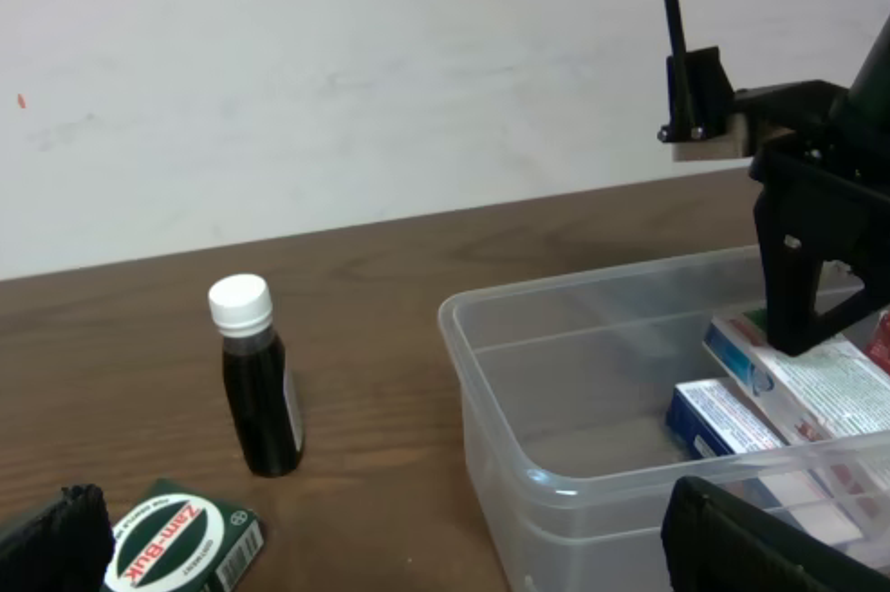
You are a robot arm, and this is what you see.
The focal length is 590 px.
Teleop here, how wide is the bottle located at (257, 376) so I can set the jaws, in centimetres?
3.3 centimetres.
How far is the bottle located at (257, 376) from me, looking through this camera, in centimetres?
29.9 centimetres.
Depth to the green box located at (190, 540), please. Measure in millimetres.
268 millimetres.
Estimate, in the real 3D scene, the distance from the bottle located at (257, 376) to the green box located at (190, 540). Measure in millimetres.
82 millimetres.
